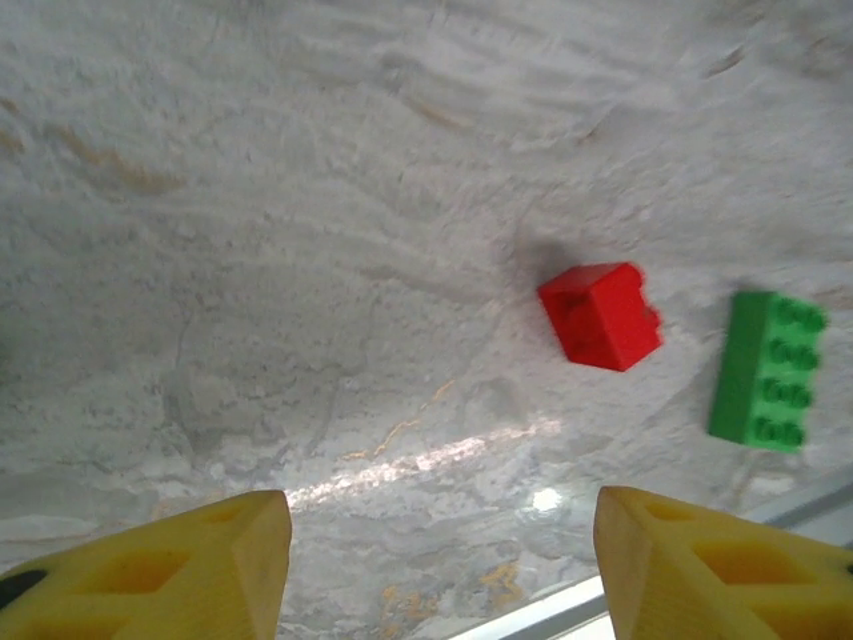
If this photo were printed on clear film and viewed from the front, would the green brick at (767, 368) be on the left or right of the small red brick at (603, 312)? Right.
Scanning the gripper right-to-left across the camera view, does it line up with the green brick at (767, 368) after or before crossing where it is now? Before.
